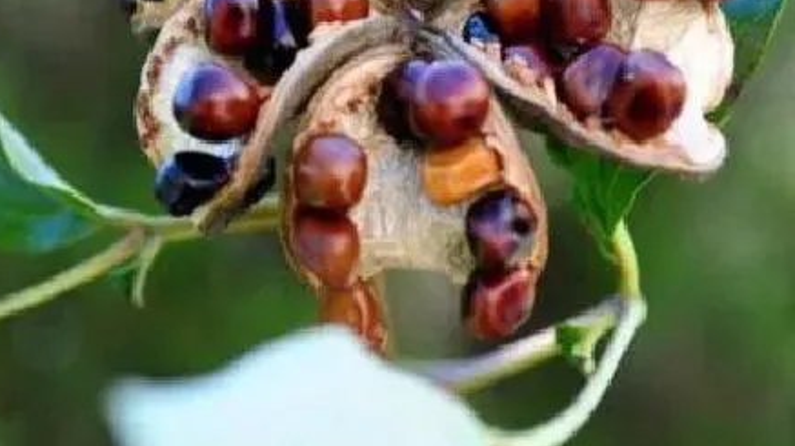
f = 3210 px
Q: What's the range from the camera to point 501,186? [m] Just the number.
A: 0.32
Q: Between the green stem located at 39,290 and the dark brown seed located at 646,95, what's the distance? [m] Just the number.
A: 0.08
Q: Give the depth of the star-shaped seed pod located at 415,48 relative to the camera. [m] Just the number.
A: 0.33
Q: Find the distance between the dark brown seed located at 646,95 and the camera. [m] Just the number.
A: 0.32
